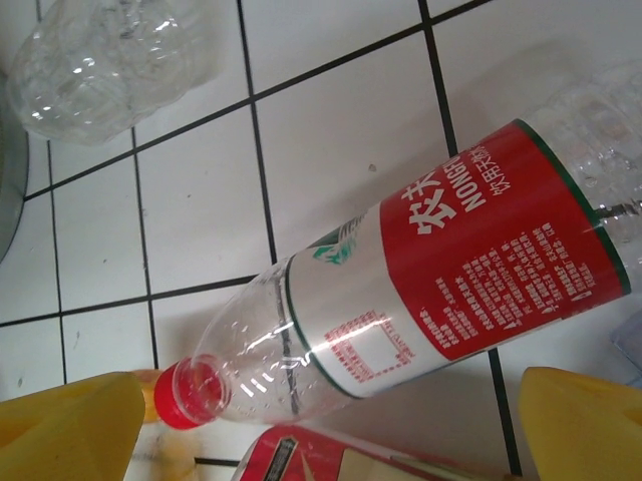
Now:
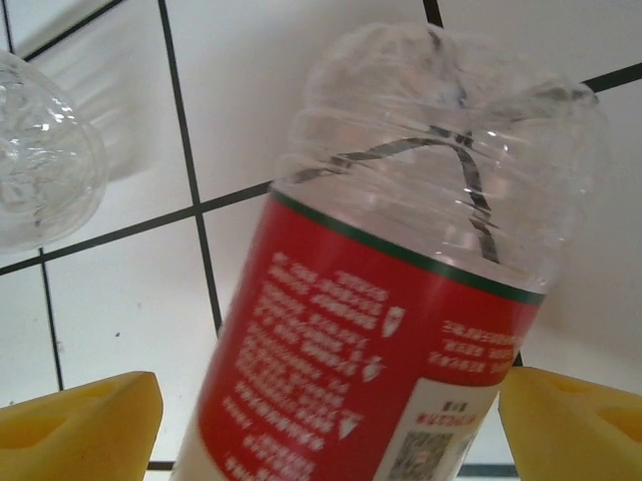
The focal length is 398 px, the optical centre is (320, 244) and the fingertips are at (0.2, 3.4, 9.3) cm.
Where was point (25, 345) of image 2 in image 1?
[118, 215]
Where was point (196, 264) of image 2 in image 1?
[249, 138]
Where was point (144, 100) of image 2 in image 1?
[217, 31]
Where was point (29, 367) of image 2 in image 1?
[120, 231]
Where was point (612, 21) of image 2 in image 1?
out of view
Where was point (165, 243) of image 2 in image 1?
[226, 124]
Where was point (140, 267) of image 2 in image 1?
[208, 145]
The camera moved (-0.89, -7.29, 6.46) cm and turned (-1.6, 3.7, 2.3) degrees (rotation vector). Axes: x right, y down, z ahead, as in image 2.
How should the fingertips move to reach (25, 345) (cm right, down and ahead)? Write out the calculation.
Same point in image 1: (118, 215)
Lens distortion: small
Without the rotation = (118, 215) rotated by (1.6, -3.7, -2.3) degrees = (83, 212)
Shift in y = 212 - 345 = -133 px
Pixels from centre = 212 - 244 = -32 px
Depth = (focal length * move down - pixels from centre * move ahead) / shift = (398 * (-7.29) - (-32) * 6.46) / (-133) = (-2901.42 - (-206.72)) / (-133) = -2694.7 / (-133) = 20.3 cm
Right of the camera ~ -15.3 cm
Down from the camera ~ 5.2 cm
Offset = (right, down, depth) - fingertips = (-15.3, 5.2, 20.3) - (0.2, 3.4, 9.3) = (-15.5, 1.8, 11.0) cm
Between the fingers? no
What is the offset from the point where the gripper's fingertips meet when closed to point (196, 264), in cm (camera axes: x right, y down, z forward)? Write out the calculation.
Same point in image 1: (249, 138)
Lens distortion: small
Without the rotation = (249, 138) rotated by (1.6, -3.7, -2.3) degrees = (217, 128)
Shift in y = 128 - 264 = -136 px
Pixels from centre = 128 - 244 = -116 px
Depth = (focal length * move down - pixels from centre * move ahead) / shift = (398 * (-7.29) - (-116) * 6.46) / (-136) = (-2901.42 - (-749.36)) / (-136) = -2152.06 / (-136) = 15.8 cm
Right of the camera = (x - centre x) * depth / focal length = (196 - 320) * 15.8 / 398 = -4.9 cm
Down from the camera = (y - centre y) * depth / focal length = (264 - 244) * 15.8 / 398 = 0.8 cm
Offset = (right, down, depth) - fingertips = (-4.9, 0.8, 15.8) - (0.2, 3.4, 9.3) = (-5.1, -2.6, 6.5) cm
Between the fingers? no
